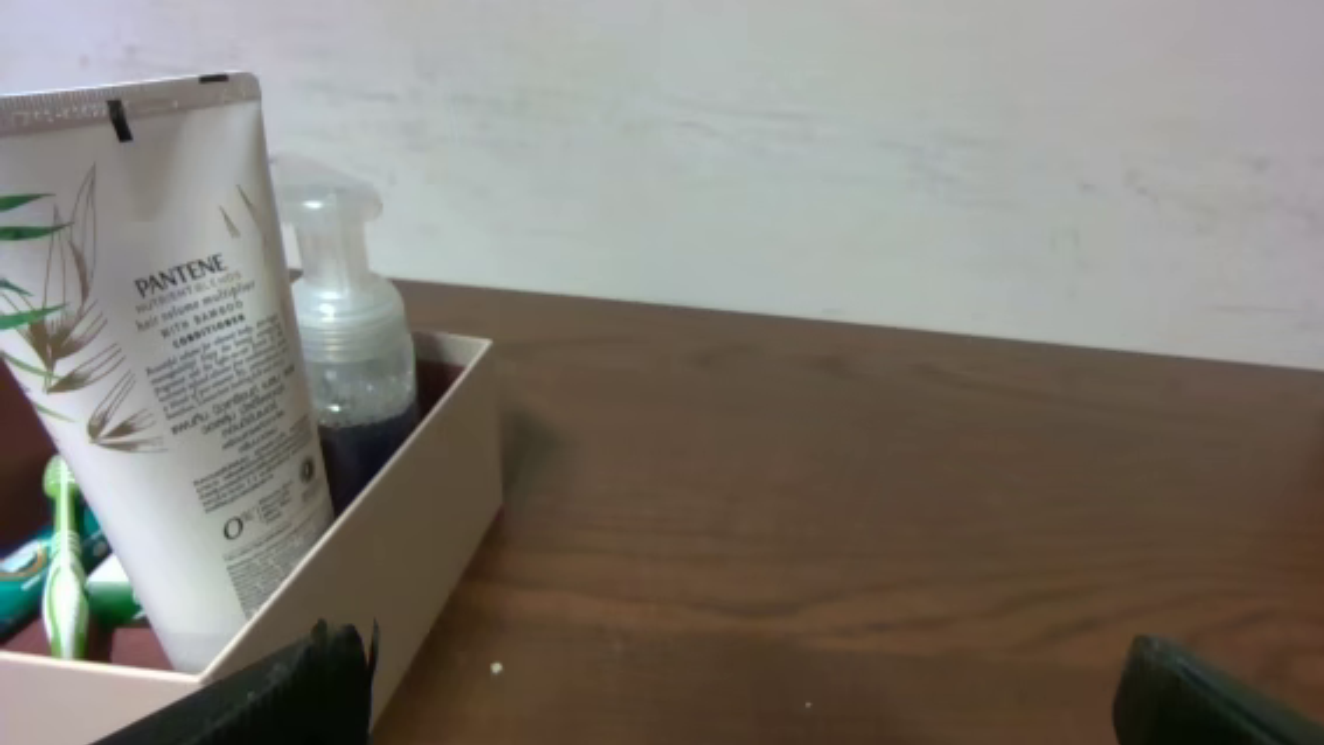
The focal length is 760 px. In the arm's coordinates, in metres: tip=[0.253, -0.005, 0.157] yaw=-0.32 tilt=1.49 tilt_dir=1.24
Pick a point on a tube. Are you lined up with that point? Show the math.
Tube: pixel (190, 349)
Where the gripper would land, going straight down: below the image
Error right in the image: about -0.132 m
Error up in the image: about 0.100 m
Image right, in the arm's axes = (cos(yaw), sin(yaw)) = (cos(-0.32), sin(-0.32)) = (0.949, -0.315)
Image up, in the arm's axes = (-sin(yaw), cos(yaw)) = (0.315, 0.949)
Move = error right * image right + error up * image up = -0.132 * (0.949, -0.315) + 0.100 * (0.315, 0.949) = (-0.094, 0.136) m
New position = tip + move = (0.253, -0.005) + (-0.094, 0.136) = (0.159, 0.131) m
Distance to move = sqrt((-0.094)^2 + 0.136^2) = 0.165 m
Lined up (within 0.02 m)? 0.165 >= 0.02, so no
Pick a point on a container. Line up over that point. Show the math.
Container: pixel (377, 524)
Where the gripper would land, going straight down: below the image
Error right in the image: about -0.116 m
Error up in the image: about 0.135 m
Image right, in the arm's axes = (cos(yaw), sin(yaw)) = (cos(-0.32), sin(-0.32)) = (0.949, -0.315)
Image up, in the arm's axes = (-sin(yaw), cos(yaw)) = (0.315, 0.949)
Move = error right * image right + error up * image up = -0.116 * (0.949, -0.315) + 0.135 * (0.315, 0.949) = (-0.068, 0.165) m
New position = tip + move = (0.253, -0.005) + (-0.068, 0.165) = (0.185, 0.160) m
Distance to move = sqrt((-0.068)^2 + 0.165^2) = 0.178 m
Lined up already (within 0.02 m)? 0.178 >= 0.02, so no
